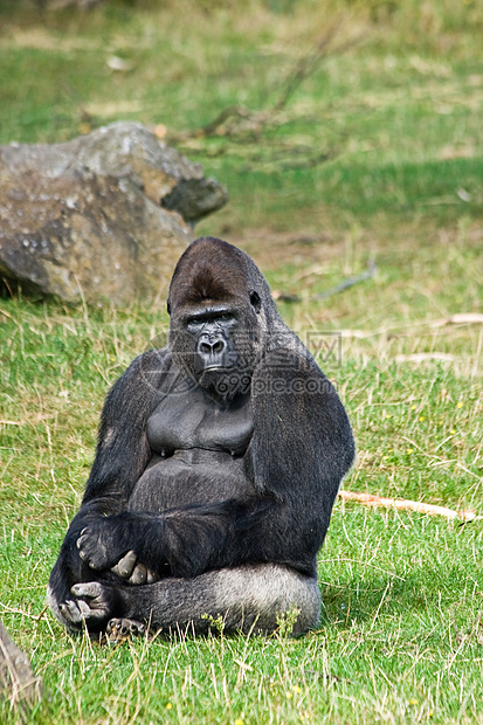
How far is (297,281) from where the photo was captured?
20.7m

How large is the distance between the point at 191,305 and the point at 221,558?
0.94 meters

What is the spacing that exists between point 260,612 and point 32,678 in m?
1.89

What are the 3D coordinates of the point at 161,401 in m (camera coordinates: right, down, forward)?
(-0.32, 0.16, 8.33)

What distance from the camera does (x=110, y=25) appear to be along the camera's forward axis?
42.7 metres

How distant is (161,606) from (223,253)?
1.33 metres

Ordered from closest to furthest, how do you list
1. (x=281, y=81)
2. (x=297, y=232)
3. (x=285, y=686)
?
(x=285, y=686), (x=297, y=232), (x=281, y=81)

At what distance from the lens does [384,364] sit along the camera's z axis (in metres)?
14.1

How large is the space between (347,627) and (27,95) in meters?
27.6

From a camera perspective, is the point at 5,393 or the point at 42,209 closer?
the point at 5,393

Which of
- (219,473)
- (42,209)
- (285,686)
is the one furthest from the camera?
(42,209)

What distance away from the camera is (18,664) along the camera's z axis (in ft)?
19.5

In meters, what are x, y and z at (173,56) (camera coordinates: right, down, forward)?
(-1.23, -5.57, 38.22)

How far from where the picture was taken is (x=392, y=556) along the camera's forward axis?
987cm

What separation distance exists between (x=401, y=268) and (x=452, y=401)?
8.59 metres

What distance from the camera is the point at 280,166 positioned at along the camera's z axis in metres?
28.6

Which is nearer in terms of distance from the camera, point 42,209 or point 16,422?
point 16,422

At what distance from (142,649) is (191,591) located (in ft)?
1.86

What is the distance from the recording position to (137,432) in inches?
327

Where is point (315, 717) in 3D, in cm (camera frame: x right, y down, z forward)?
(21, 100, 590)

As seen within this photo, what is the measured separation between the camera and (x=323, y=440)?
7.84m

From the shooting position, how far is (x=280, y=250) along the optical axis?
22766 mm
